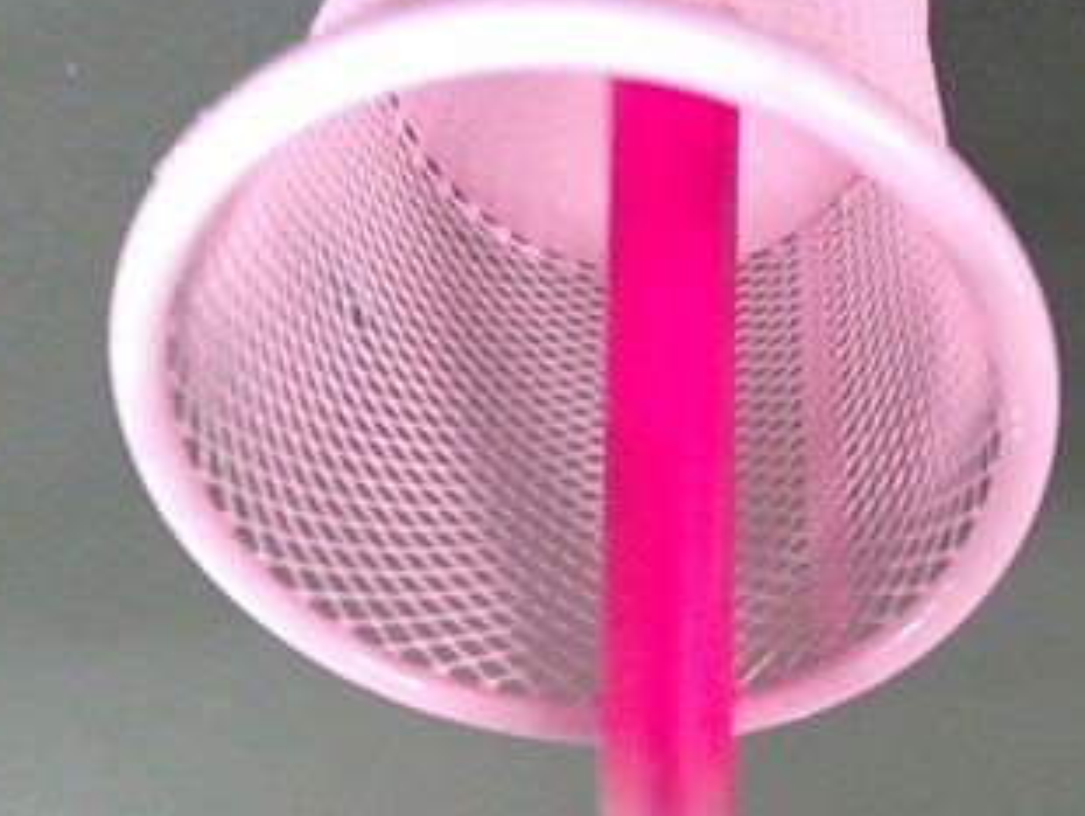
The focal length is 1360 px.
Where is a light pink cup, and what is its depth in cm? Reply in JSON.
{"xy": [246, 425], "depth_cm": 14.6}
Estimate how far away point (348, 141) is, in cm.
17.9
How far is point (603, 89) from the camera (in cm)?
19.6
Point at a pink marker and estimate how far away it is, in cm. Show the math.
Location: (666, 457)
Opposite edges: (603, 625), (733, 625)
Size in pixels = 733 − 603 = 130 px
True size ≈ 1.2 cm
Distance = focal length × true size ÷ size in pixels = 1360 × 1.2 ÷ 130 = 12.6 cm
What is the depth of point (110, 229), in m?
0.219
